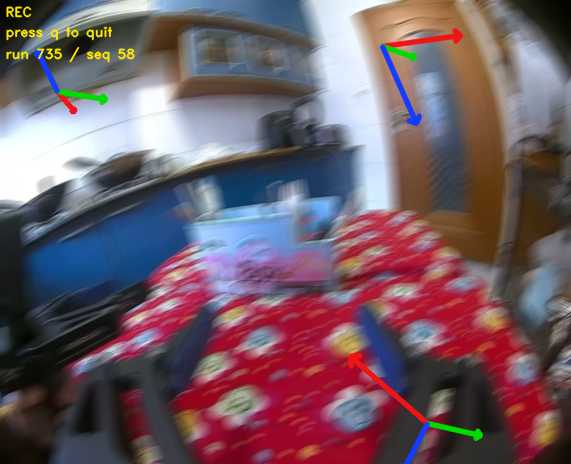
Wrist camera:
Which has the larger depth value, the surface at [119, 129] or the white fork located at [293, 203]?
the surface at [119, 129]
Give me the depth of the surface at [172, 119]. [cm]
103 centimetres
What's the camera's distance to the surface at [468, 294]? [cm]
19 centimetres
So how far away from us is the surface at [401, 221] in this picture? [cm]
45 centimetres
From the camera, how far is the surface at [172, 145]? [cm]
108 centimetres
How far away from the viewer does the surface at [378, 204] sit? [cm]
155 centimetres
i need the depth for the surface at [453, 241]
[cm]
118 centimetres
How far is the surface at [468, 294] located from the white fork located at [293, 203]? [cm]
26 centimetres
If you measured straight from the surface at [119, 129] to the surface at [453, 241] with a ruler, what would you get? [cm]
219 centimetres
